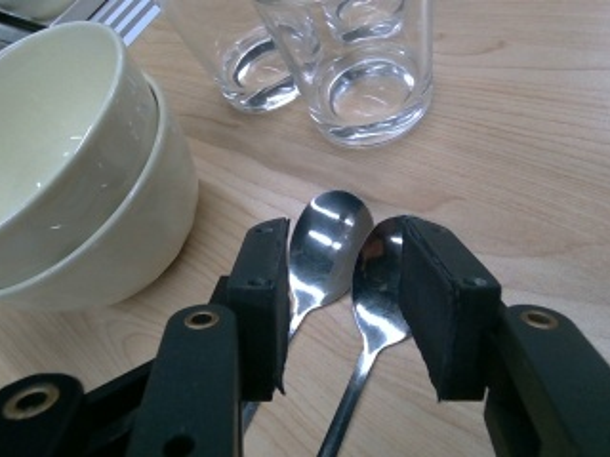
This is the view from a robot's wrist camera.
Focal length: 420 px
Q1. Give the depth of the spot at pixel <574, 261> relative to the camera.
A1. 15.2 centimetres

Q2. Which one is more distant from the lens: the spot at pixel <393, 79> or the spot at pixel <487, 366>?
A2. The spot at pixel <393, 79>

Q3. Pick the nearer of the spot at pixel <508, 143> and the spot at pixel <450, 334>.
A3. The spot at pixel <450, 334>

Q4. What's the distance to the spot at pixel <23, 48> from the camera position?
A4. 19.0 centimetres

